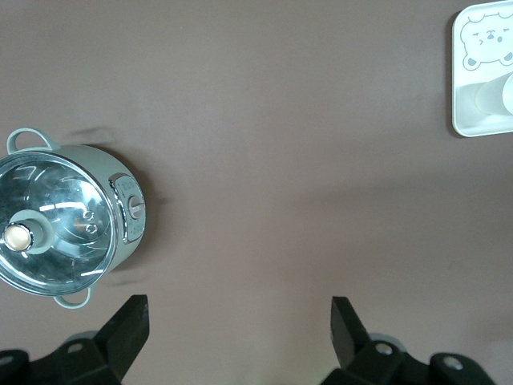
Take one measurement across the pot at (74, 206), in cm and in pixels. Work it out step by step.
Real span ≈ 26.5 cm
Edges: (39, 294), (88, 146)
Span in pixels = sqrt((88 - 39)^2 + (294 - 146)^2) = 156 px
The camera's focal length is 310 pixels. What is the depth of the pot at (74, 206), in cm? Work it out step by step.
Depth = focal length * real span / span in pixels = 310 * 26.5 / 156 = 52.7 cm
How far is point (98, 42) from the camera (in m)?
0.566
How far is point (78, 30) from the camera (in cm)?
56.3
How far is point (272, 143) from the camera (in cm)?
59.1
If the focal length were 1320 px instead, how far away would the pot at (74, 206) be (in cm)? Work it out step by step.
Depth = focal length * real span / span in pixels = 1320 * 26.5 / 156 = 224.2 cm
